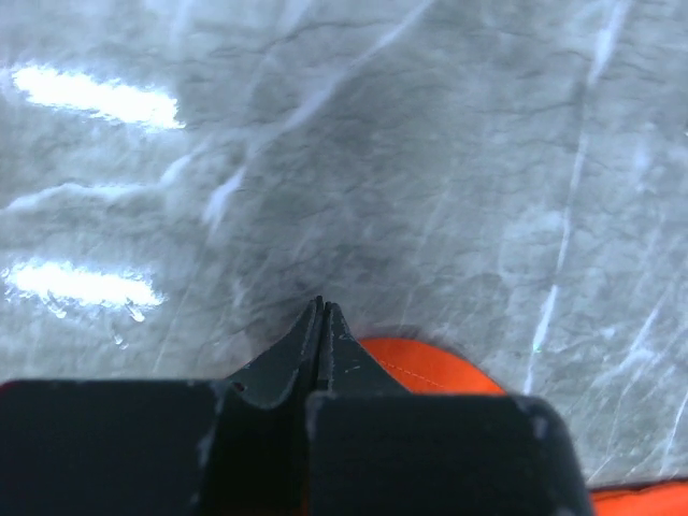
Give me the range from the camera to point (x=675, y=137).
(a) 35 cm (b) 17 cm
(b) 17 cm
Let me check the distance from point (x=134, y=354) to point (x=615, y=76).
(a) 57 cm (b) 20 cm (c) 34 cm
(b) 20 cm
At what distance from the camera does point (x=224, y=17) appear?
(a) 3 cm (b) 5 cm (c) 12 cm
(c) 12 cm
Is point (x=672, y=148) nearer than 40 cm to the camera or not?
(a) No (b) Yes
(b) Yes
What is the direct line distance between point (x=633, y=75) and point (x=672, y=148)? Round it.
4 cm
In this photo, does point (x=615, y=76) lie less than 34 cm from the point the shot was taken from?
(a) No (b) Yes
(b) Yes
